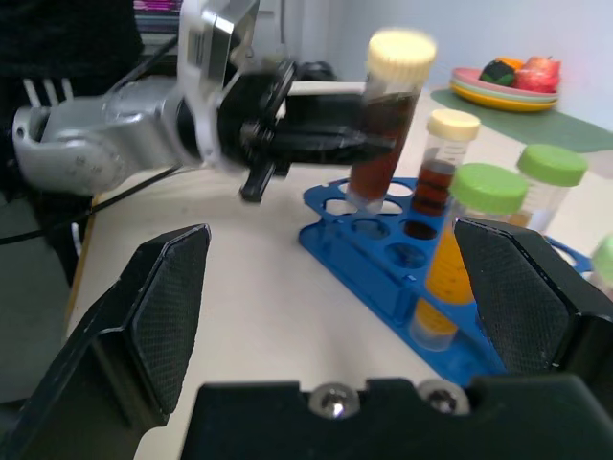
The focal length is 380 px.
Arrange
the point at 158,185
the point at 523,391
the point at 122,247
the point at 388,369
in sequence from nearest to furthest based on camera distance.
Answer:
the point at 523,391 → the point at 388,369 → the point at 122,247 → the point at 158,185

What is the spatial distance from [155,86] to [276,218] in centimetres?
14.4

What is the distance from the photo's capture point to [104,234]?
30.5 centimetres

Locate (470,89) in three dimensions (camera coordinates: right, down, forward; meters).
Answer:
(0.310, -0.256, 0.700)

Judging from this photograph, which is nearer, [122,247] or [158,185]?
[122,247]

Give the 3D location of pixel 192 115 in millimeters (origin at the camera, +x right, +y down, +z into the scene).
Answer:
(-71, -71, 241)

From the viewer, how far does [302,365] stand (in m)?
0.223

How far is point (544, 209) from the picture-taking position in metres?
0.219

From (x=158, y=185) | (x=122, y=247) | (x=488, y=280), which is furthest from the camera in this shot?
(x=158, y=185)

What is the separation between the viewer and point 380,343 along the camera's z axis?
0.793 ft

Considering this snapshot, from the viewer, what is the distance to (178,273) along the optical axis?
3.12 inches

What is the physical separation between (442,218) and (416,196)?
0.026 meters

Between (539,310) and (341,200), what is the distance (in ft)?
0.781

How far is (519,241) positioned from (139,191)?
0.355m

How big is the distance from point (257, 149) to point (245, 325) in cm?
11.1

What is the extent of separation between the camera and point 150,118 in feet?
0.813

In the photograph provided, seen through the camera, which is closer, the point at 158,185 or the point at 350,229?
the point at 350,229

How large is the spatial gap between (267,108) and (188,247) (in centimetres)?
15.6

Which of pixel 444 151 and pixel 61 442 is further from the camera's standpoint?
pixel 444 151

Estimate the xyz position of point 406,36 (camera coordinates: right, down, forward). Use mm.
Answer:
(60, -110, 219)

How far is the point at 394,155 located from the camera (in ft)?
0.846

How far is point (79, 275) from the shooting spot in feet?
0.876

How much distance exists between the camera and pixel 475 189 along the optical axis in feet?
0.589
